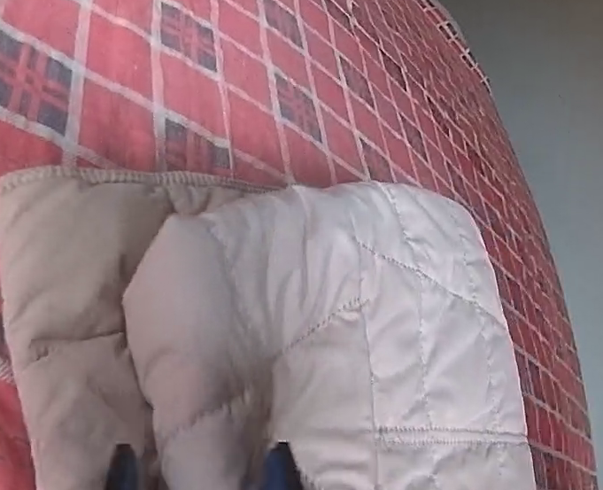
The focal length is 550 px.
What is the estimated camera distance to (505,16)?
1.84 meters

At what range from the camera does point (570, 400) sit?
0.68 m

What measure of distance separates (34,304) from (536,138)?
1713 millimetres

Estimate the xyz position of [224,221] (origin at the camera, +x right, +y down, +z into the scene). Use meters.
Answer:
(-0.024, -0.007, 0.167)

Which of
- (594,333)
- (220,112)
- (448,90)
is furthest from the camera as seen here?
(594,333)

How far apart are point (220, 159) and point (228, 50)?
10.0 cm

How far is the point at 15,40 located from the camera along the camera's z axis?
206 millimetres

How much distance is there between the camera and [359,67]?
0.50 meters

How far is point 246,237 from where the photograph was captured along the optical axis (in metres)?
0.17

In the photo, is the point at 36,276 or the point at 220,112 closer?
the point at 36,276

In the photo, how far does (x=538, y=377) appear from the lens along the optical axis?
1.859ft

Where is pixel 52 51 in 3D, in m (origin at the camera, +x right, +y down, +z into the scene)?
(-0.109, -0.092, 0.220)

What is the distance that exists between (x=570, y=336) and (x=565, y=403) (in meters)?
0.22

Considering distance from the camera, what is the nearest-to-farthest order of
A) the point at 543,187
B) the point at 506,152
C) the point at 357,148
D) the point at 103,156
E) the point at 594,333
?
the point at 103,156 < the point at 357,148 < the point at 506,152 < the point at 594,333 < the point at 543,187

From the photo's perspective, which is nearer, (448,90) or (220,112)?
(220,112)

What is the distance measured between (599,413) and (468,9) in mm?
1562

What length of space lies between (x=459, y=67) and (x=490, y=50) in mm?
1045

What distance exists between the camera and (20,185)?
0.15 meters

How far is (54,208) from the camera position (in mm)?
155

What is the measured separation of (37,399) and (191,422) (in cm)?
4.3

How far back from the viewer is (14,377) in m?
0.14

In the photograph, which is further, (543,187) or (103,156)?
(543,187)

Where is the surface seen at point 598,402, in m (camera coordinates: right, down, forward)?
(0.772, 0.362, 1.195)
